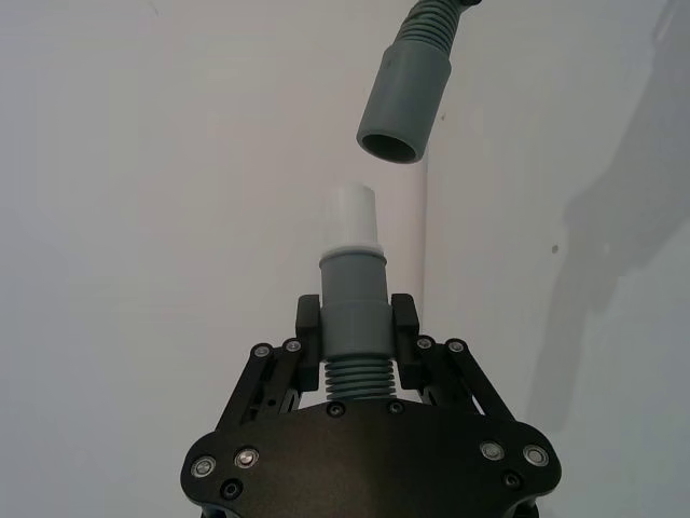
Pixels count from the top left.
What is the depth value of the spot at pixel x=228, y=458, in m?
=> Maybe 0.105 meters.
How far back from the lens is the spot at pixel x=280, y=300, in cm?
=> 45.3 centimeters, roughly.
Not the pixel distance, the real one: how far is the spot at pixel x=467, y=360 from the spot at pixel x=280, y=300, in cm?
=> Looks like 32.9 centimeters.
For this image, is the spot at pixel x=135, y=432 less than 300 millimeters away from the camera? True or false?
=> false
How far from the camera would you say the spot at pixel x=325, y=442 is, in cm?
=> The camera is 10.7 centimeters from the spot at pixel x=325, y=442.
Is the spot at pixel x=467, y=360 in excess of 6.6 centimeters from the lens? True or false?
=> true
